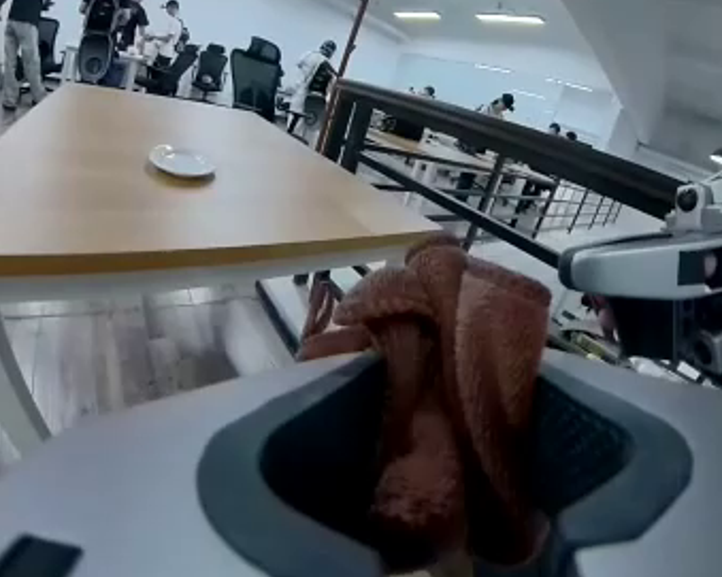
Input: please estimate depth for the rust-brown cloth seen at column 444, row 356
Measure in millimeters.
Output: 89 mm
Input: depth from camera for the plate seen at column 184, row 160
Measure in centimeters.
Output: 54.8 cm
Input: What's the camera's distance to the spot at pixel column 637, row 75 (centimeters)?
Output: 213.1 cm
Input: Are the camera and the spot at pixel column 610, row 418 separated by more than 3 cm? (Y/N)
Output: Y
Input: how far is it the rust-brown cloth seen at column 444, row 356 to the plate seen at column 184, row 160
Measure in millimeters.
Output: 626 mm
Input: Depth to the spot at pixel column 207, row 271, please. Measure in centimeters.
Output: 39.0 cm
